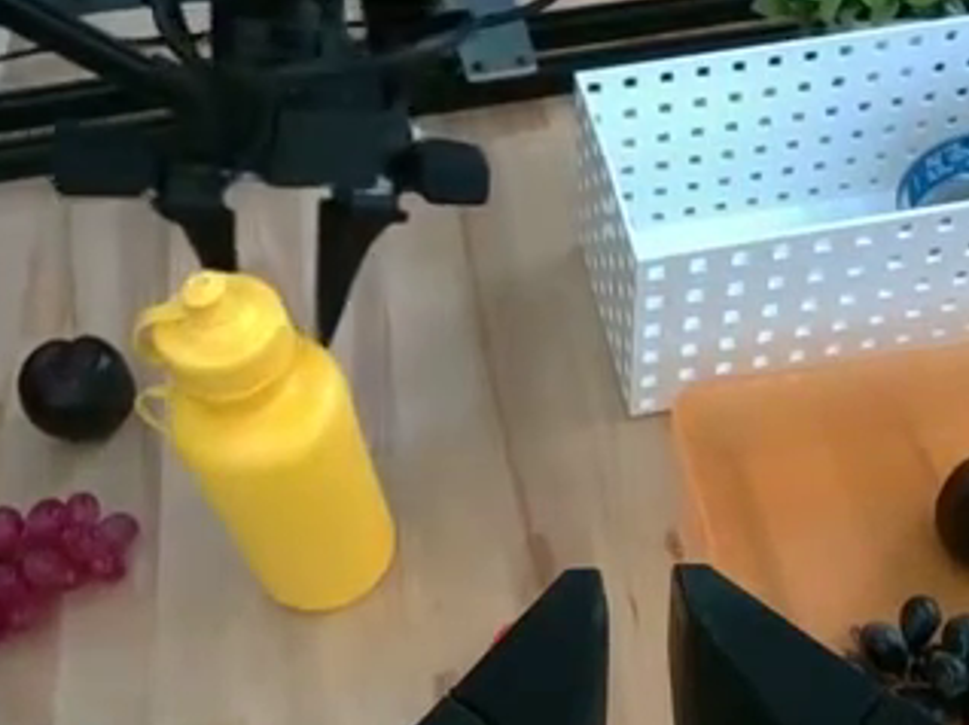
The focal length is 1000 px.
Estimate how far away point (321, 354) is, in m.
0.39
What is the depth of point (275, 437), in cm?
37.1
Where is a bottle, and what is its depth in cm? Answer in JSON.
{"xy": [257, 424], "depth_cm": 36.7}
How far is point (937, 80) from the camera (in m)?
0.56
